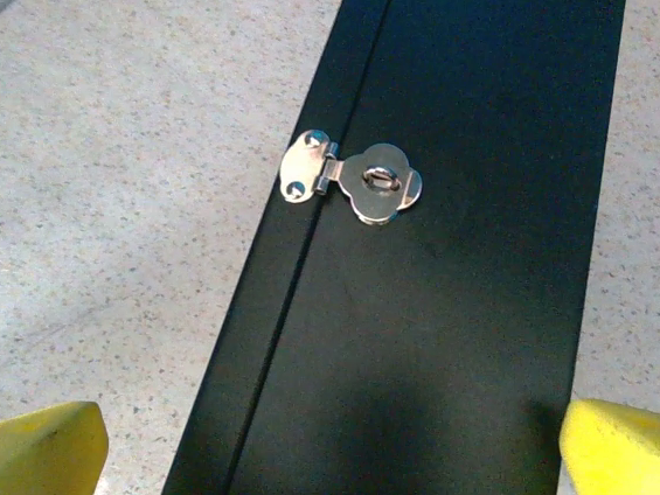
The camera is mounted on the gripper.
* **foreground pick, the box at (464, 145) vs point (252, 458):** point (252, 458)
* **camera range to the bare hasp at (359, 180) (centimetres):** 12
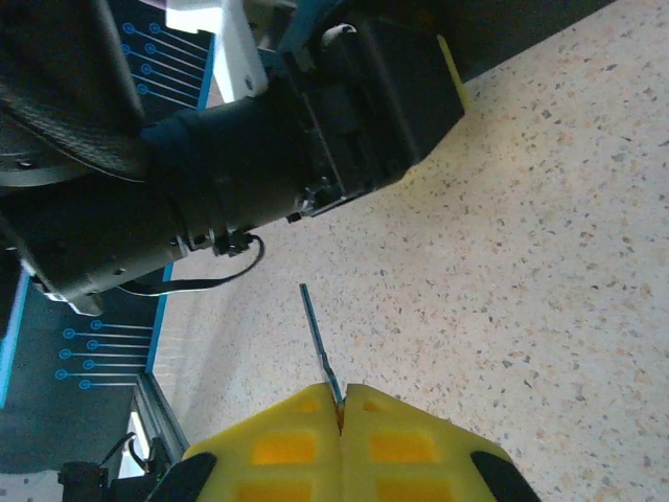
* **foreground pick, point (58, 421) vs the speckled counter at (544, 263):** speckled counter at (544, 263)
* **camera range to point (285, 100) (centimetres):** 17
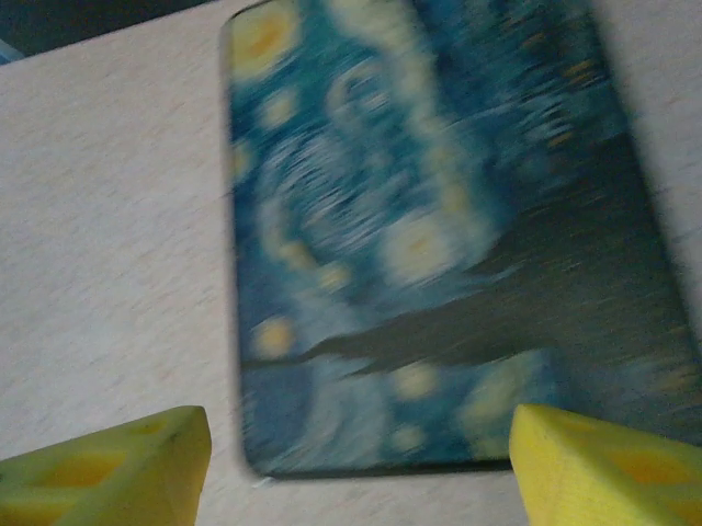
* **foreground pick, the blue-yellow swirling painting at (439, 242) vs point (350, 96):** blue-yellow swirling painting at (439, 242)
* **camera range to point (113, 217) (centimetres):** 35
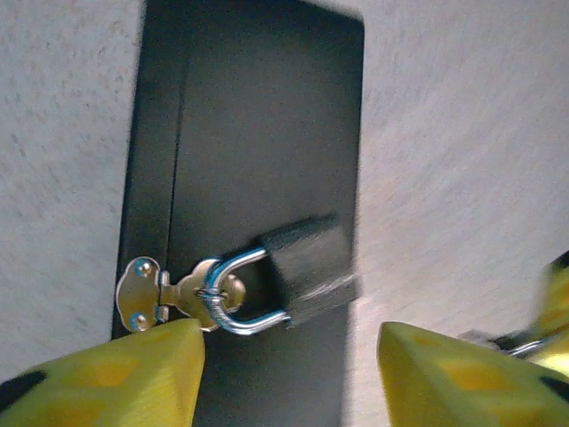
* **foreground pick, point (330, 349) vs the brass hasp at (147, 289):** brass hasp at (147, 289)
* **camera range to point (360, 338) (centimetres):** 33
